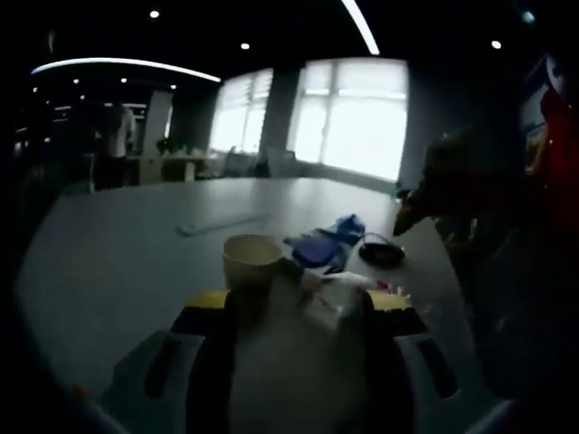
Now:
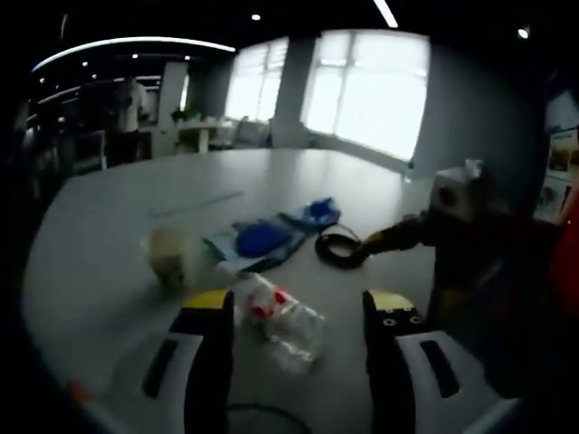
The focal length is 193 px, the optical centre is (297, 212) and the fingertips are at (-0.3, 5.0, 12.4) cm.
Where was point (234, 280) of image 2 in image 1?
[320, 284]
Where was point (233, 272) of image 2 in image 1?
[320, 277]
